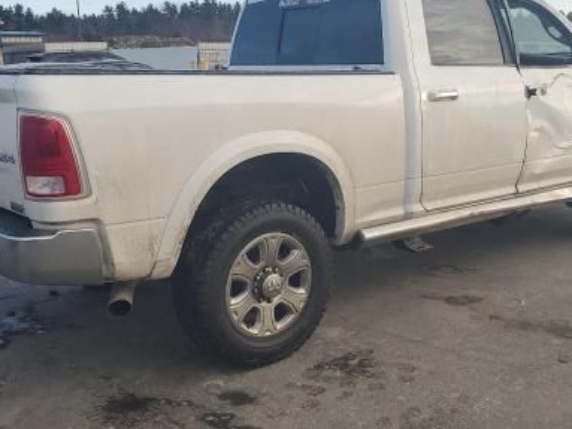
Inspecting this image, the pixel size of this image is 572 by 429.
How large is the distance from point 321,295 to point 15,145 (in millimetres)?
1668

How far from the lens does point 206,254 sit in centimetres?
345

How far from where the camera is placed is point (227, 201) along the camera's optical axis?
3682 mm

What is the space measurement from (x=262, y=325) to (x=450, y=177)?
5.05ft

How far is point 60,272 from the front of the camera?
3.13 m

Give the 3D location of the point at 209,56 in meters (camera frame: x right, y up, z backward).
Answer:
(-2.12, 4.43, -20.68)

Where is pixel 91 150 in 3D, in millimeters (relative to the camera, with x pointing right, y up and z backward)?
(-789, 263, -3052)

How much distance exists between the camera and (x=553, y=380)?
347cm

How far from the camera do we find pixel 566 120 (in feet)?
16.8

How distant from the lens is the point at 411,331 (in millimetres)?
4165

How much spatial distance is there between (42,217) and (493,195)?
9.54 ft

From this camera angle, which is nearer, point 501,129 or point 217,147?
point 217,147

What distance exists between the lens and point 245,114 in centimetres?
349

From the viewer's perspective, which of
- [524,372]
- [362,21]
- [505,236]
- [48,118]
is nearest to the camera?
[48,118]

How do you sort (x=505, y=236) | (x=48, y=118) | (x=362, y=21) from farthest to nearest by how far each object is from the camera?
(x=505, y=236) → (x=362, y=21) → (x=48, y=118)

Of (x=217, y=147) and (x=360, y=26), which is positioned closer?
(x=217, y=147)

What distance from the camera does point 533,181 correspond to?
16.6 ft

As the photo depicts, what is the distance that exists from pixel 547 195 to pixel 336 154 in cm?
202

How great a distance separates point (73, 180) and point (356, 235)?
168cm

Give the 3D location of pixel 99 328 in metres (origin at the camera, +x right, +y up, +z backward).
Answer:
(-1.08, -0.65, -4.36)

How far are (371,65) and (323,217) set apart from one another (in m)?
0.99

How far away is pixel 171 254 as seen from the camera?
338cm
